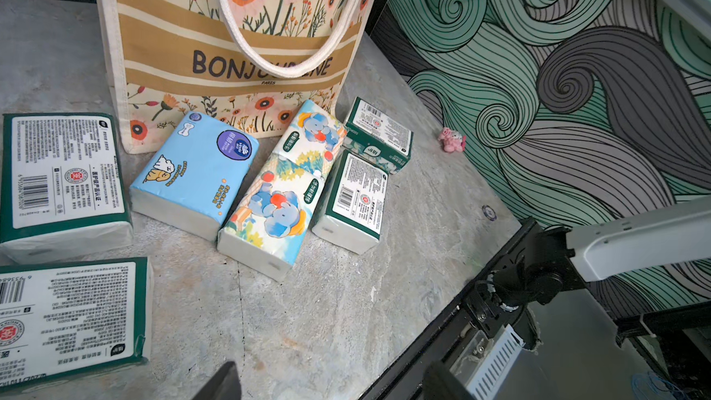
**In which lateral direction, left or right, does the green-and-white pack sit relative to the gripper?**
Left.

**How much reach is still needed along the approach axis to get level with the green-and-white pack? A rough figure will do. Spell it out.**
Nine centimetres.

